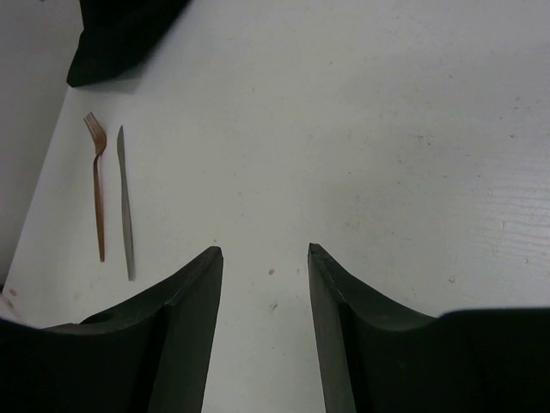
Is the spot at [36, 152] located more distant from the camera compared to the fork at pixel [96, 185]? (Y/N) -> Y
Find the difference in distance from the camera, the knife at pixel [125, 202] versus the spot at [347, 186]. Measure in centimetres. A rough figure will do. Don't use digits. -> seventeen centimetres
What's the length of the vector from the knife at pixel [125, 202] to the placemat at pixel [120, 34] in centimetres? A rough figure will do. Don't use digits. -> twenty-three centimetres
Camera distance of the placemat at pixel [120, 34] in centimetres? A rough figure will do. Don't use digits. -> forty-five centimetres
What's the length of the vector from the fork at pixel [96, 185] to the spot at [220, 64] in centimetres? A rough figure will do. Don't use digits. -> twenty-four centimetres
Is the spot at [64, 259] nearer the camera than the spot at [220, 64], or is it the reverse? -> the spot at [220, 64]
